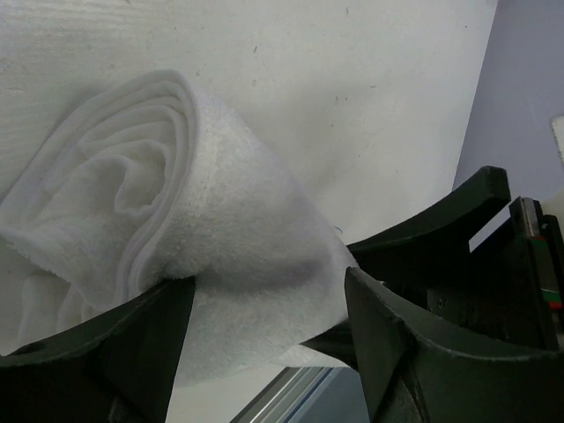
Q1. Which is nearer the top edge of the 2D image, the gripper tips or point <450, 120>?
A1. point <450, 120>

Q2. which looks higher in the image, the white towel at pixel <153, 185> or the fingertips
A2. the white towel at pixel <153, 185>

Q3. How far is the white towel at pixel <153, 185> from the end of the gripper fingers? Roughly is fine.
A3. 0.06 metres

